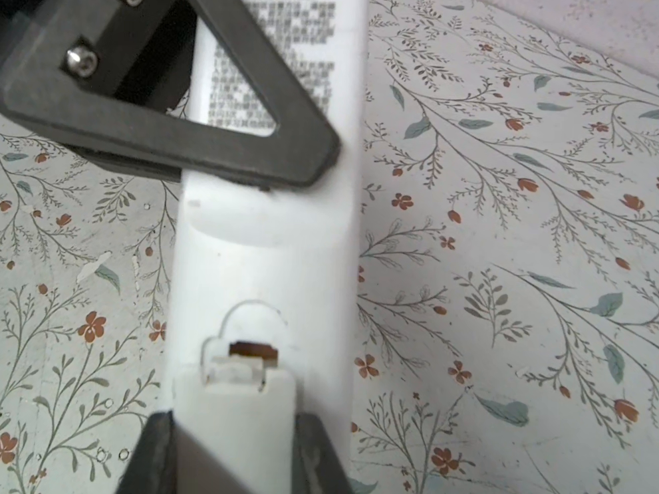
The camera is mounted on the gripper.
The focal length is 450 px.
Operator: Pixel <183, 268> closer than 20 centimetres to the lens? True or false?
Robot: true
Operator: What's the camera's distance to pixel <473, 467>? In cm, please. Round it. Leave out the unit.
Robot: 27
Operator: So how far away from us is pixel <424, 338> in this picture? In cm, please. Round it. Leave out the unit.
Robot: 31
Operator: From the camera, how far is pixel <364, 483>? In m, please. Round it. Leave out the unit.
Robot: 0.26
